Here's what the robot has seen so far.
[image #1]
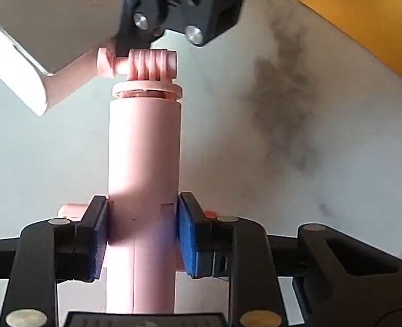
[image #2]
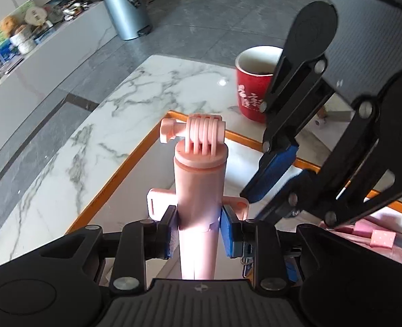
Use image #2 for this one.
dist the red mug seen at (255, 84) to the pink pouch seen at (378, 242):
25 centimeters.
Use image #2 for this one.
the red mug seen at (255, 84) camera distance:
33 centimeters.
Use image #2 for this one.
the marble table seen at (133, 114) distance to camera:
45 centimeters.
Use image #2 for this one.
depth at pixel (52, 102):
130 centimeters.
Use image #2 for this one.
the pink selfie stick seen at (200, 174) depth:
12 centimeters.
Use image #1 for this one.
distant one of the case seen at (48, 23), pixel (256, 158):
Pixel (256, 158).
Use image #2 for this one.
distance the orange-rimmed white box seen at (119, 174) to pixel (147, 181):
5 centimeters.
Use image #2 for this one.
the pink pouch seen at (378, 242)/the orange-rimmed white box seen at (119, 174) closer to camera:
The pink pouch.
